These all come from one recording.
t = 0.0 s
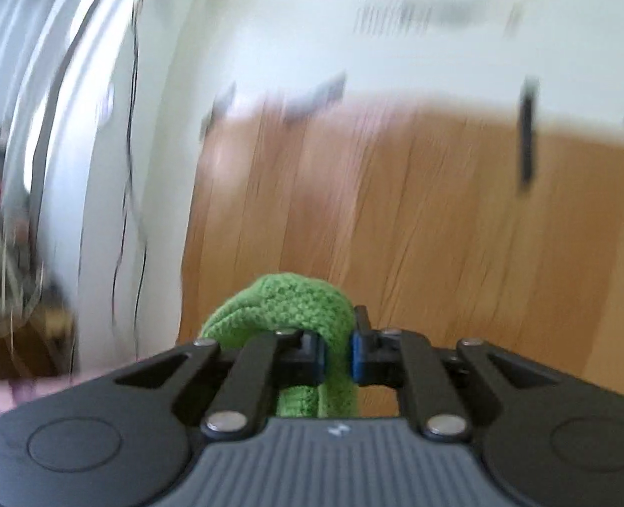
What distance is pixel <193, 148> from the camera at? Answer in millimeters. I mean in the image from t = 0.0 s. About 860mm.
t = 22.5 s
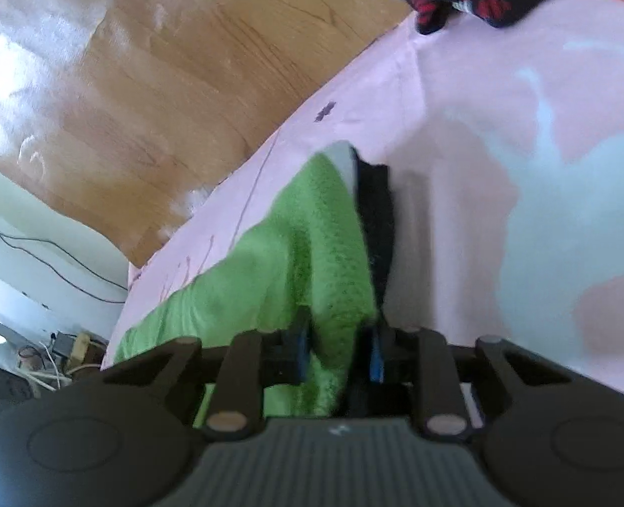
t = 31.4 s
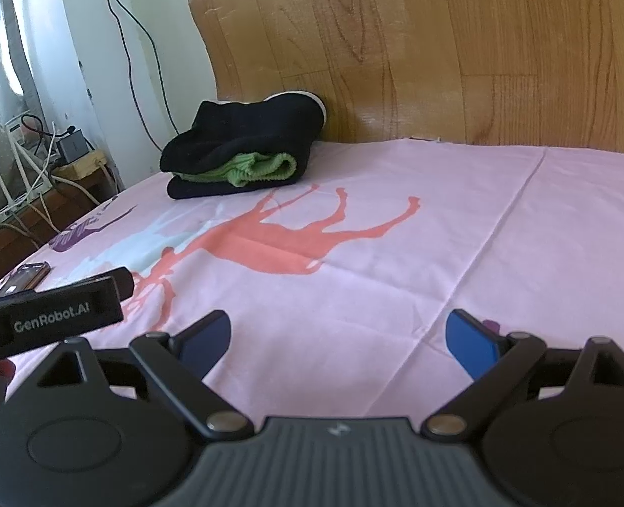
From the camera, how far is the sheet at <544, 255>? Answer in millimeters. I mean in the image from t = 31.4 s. About 175mm.
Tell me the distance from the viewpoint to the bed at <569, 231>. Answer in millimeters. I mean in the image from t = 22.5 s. Maybe 92mm.
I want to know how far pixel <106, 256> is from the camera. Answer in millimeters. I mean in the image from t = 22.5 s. Maybe 816mm.
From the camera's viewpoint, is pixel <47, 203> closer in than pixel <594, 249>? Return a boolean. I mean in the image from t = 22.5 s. false
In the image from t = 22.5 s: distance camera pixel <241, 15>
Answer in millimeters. 338mm, roughly.
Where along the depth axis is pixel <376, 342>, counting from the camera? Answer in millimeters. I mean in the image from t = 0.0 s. 101mm from the camera.
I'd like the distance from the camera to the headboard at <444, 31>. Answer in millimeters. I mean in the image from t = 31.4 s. Its depth is about 291mm.
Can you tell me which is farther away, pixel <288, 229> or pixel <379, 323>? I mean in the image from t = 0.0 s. Pixel <288, 229> is the farther one.
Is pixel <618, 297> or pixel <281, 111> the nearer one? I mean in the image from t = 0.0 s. Pixel <618, 297>, I think.
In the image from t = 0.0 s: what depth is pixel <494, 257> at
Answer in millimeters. The camera is 485mm from pixel <494, 257>.
